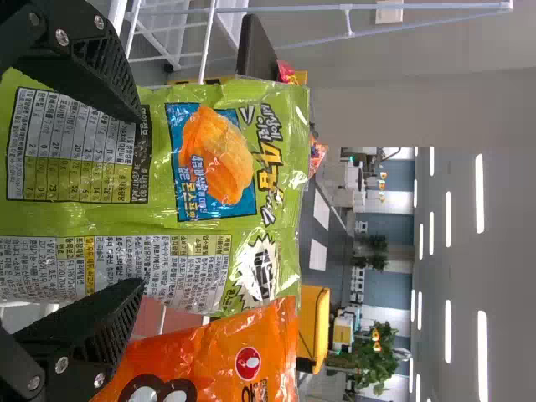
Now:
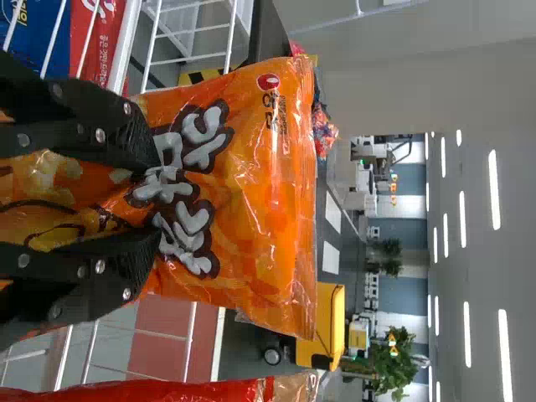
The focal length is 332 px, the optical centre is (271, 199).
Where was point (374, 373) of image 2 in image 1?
[357, 367]
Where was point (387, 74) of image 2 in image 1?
[376, 94]
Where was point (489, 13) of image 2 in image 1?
[479, 42]
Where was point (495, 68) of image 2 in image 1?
[483, 94]
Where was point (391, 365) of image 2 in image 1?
[373, 360]
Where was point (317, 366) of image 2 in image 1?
[300, 369]
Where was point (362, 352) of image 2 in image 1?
[346, 347]
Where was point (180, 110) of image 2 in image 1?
moved
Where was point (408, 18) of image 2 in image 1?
[399, 40]
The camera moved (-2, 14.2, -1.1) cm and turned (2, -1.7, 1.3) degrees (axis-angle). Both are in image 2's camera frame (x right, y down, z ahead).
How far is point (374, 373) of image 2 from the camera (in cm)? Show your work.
In image 1: (357, 367)
Lens distortion: small
Corrected for the turn = (357, 367) rotated by (-2, 1.7, -1.3) degrees = (373, 381)
Disparity in y = 381 - 373 = 8 px, too small to triangulate
Depth ≈ 664.8 cm
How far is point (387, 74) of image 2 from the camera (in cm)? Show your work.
In image 1: (376, 94)
Lens distortion: small
Corrected for the turn = (376, 94) rotated by (-2, 1.7, -1.3) degrees = (383, 103)
Disparity in y = 103 - 74 = 29 px
Pixels from centre = 103 - 199 = -96 px
Depth = (focal length * move down - pixels from centre * move ahead) / disparity = (332 * 14.2 - (-96) * (-1.1)) / 29 = (4714.4 - 105.6) / 29 = 4608.8 / 29 = 158.9 cm
